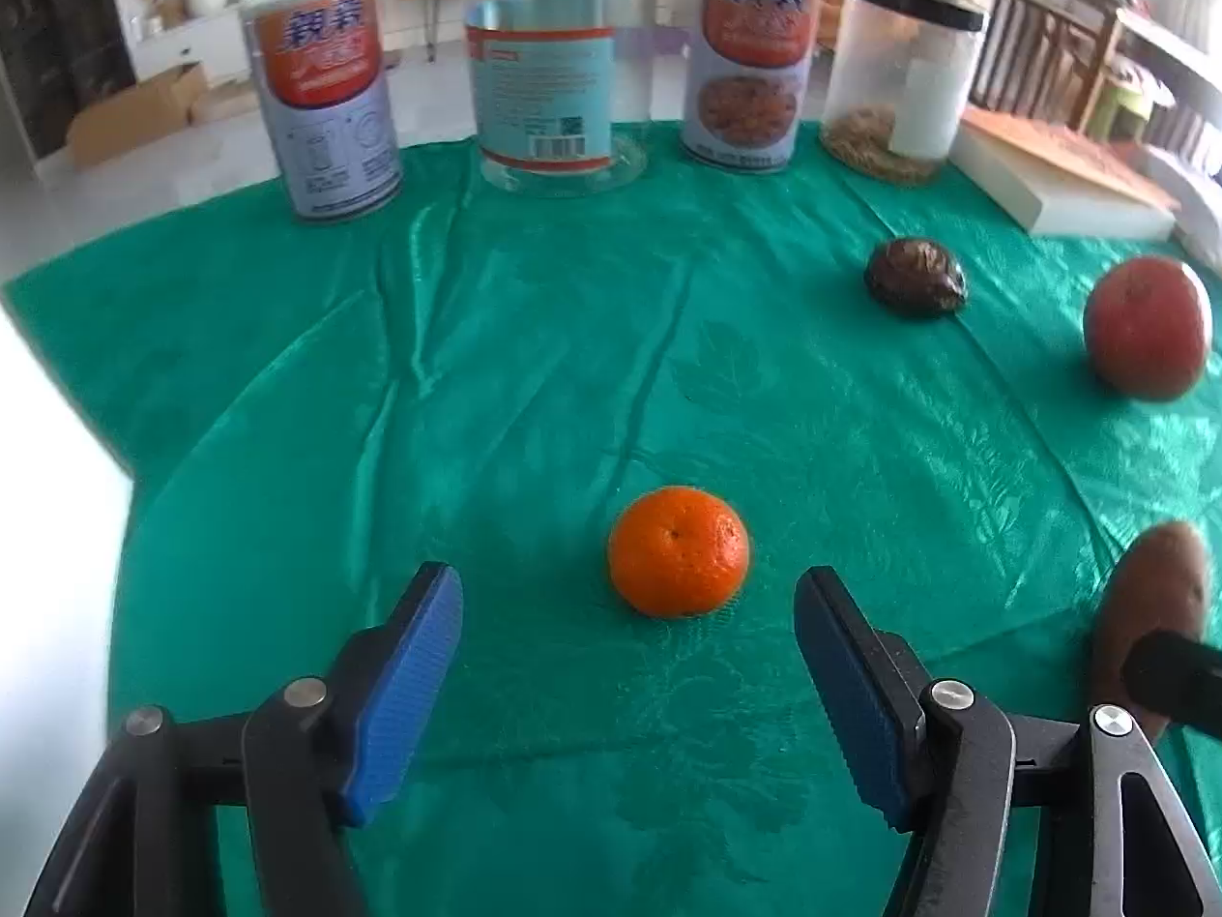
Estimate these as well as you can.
Along the camera's viewing axis, the dark brown fruit located at <913, 274> is 0.219 m out.
The depth of the small orange mandarin is 0.138 m.
The small orange mandarin measures 0.035 m across.
